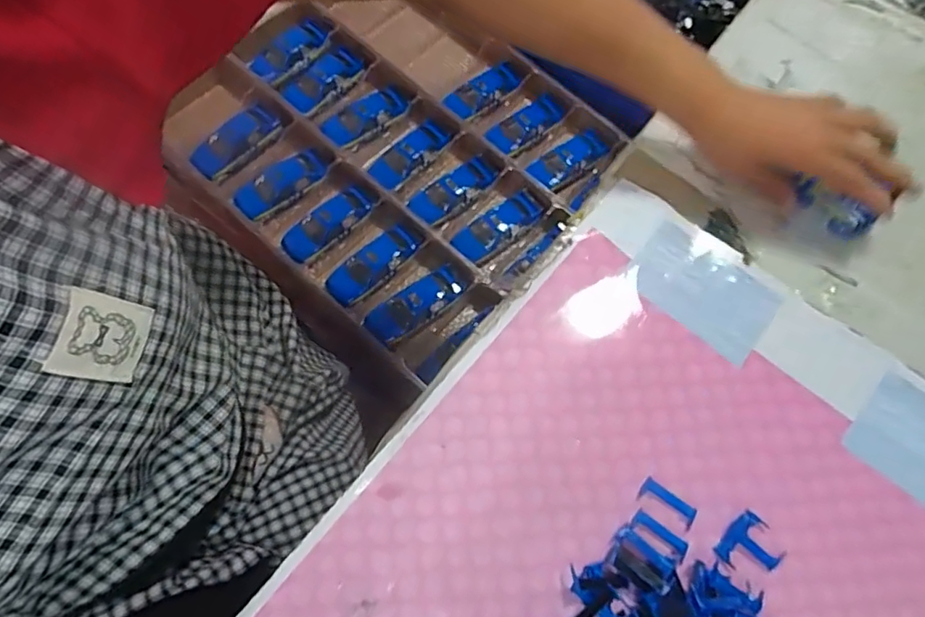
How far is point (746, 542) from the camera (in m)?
0.359
